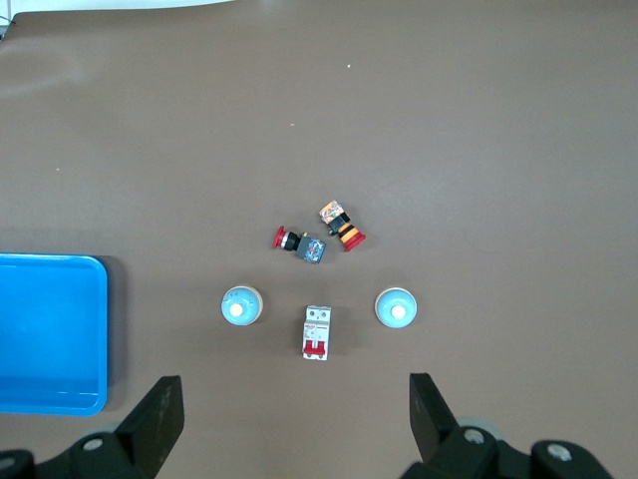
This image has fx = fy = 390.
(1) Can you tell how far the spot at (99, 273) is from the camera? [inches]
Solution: 24.1 in
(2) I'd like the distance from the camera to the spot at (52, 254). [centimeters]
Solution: 62.4 cm
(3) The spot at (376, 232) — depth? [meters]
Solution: 0.612 m
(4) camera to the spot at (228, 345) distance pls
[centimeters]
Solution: 63.5 cm
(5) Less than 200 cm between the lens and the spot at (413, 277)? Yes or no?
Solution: Yes
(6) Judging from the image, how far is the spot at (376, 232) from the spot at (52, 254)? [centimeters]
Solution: 52.8 cm
